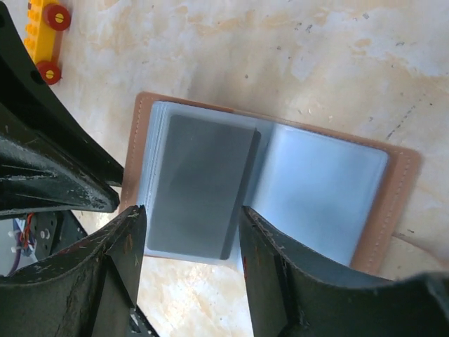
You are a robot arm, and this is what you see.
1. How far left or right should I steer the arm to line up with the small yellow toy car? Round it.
16 cm to the left
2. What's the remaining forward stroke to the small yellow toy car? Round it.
27 cm
